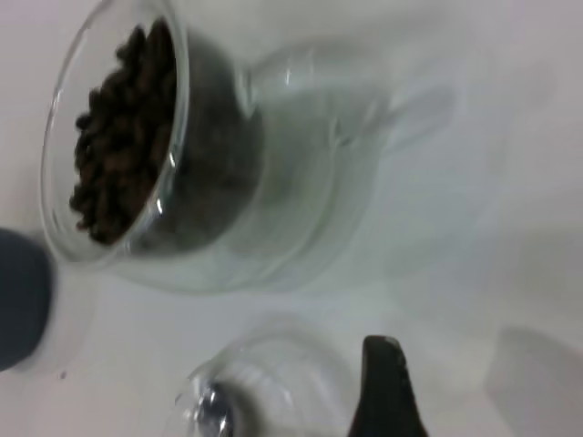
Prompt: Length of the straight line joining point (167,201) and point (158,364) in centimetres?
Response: 13.8 cm

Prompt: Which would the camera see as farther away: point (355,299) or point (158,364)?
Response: point (158,364)

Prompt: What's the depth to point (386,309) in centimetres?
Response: 19.0 cm

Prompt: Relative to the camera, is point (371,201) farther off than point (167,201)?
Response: yes

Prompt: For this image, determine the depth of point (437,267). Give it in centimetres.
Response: 17.9 cm

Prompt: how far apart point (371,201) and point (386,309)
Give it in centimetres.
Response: 3.9 cm

